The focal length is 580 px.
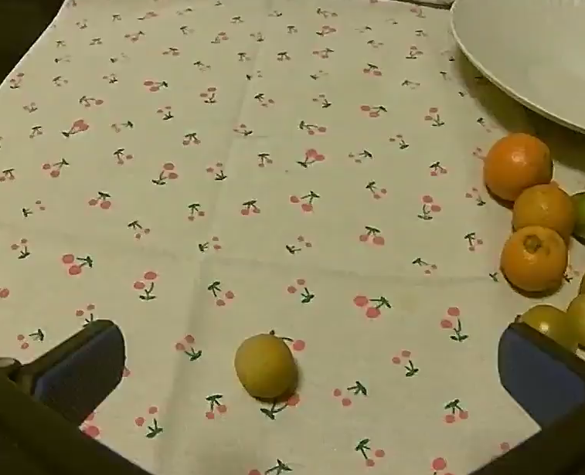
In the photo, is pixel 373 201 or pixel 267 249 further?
pixel 373 201

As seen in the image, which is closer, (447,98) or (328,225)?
(328,225)

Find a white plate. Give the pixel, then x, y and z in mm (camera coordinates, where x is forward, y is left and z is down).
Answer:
(574, 66), at (424, -235, -139)

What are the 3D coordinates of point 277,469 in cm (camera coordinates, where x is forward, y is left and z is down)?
(22.0, 0.7, 9.4)

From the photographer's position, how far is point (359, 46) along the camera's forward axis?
421 mm

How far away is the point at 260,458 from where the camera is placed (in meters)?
0.223

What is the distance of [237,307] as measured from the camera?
0.270 meters

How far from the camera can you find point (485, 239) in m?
0.301

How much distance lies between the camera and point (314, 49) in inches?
16.58

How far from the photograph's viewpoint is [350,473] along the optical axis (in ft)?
0.721

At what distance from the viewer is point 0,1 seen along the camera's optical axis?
1.614 feet

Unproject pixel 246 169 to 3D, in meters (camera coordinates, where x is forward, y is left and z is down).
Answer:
(0.332, 0.027, -0.039)

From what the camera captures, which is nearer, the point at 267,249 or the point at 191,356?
the point at 191,356

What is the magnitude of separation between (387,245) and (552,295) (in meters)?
0.093

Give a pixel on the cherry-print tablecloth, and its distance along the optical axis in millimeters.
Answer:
(204,175), 326 millimeters

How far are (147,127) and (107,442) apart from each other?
20.2 cm

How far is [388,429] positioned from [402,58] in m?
0.282

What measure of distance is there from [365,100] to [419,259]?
137 millimetres

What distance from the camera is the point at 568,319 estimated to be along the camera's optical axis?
246 millimetres
